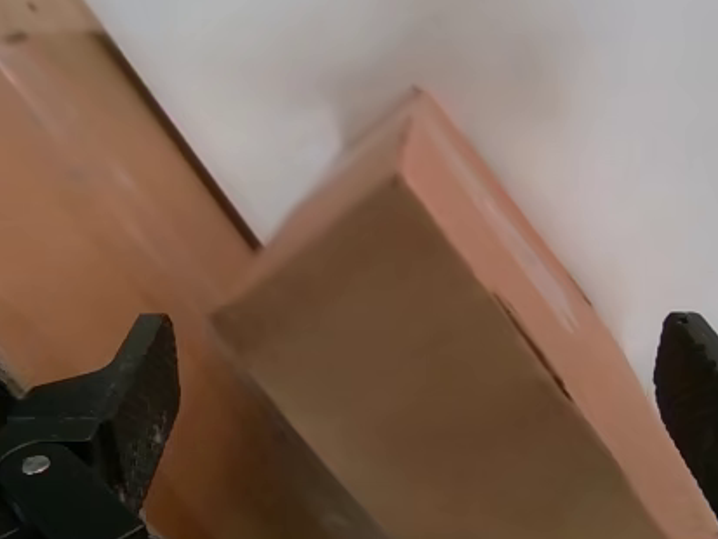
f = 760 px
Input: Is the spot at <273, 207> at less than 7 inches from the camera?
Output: No.
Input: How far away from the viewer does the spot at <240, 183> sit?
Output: 15.6 inches.
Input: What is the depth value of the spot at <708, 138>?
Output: 14.9 inches.
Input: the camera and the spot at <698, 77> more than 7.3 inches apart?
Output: Yes.
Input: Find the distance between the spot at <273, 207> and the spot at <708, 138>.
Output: 8.8 inches.
